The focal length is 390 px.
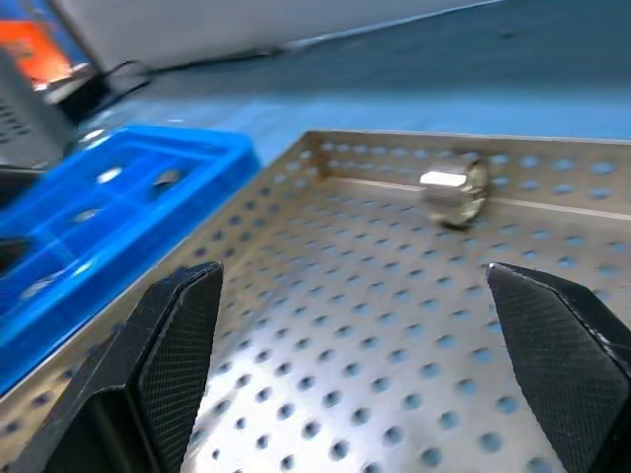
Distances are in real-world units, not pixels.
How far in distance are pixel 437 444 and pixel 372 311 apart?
0.07m

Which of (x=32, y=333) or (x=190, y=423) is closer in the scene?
(x=190, y=423)

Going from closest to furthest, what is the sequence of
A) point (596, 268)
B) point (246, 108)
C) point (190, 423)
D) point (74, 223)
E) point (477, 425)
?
point (190, 423)
point (477, 425)
point (596, 268)
point (74, 223)
point (246, 108)

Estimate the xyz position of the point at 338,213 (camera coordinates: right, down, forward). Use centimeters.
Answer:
(1.8, -1.7, 25.5)

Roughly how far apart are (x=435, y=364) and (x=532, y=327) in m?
0.08

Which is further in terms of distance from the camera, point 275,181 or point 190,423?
point 275,181

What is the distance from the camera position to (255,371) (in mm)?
183

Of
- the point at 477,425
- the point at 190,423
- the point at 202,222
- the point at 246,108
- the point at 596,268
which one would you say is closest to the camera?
the point at 190,423

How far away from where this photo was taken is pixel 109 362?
2.38 inches

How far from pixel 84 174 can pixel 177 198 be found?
21.3 cm

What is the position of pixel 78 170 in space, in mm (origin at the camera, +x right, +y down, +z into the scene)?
(-223, -66, 365)

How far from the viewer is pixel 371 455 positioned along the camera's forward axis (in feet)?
0.46

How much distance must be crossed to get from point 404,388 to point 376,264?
0.238 feet

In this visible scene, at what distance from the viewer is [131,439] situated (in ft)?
0.19

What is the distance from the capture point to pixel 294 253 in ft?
0.78

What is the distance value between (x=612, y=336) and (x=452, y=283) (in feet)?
0.40

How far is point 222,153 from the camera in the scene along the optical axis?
265mm

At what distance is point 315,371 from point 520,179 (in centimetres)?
14.2

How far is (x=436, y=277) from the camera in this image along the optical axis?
0.621 feet

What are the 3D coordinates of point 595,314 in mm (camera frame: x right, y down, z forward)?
(52, 14, 70)

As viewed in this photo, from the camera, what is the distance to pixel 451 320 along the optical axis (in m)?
0.17

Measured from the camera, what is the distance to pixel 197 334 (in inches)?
3.24

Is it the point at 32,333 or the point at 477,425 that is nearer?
the point at 477,425
